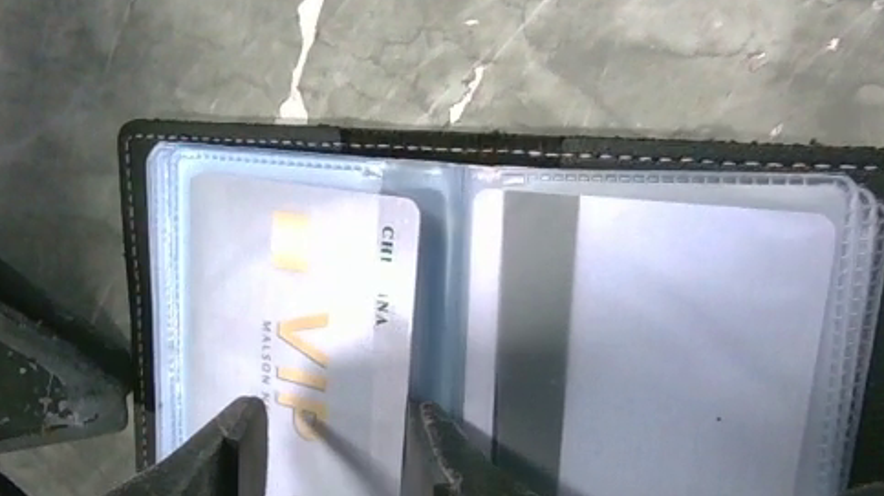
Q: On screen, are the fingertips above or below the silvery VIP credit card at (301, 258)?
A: The fingertips appear below the silvery VIP credit card at (301, 258) in the image.
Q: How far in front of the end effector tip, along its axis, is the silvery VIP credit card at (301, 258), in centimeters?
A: Looks like 2.6 cm.
